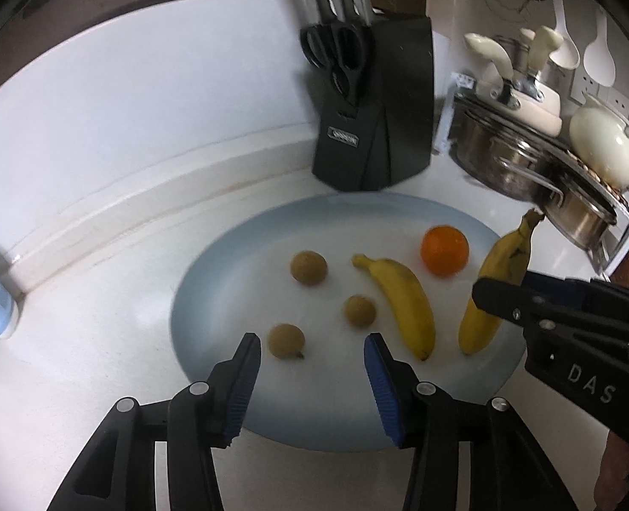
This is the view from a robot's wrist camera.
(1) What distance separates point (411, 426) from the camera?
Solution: 6.0 centimetres.
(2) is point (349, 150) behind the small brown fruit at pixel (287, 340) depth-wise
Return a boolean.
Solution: True
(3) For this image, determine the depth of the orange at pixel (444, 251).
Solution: 20.0 centimetres.
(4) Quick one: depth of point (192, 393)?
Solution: 6.7 centimetres.
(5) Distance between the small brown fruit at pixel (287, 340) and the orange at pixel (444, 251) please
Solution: 14.5 centimetres.
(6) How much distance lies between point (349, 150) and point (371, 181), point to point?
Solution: 4.5 centimetres.
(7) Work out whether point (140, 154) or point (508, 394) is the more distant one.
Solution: Point (140, 154).
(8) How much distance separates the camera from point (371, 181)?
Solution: 29.3 centimetres.
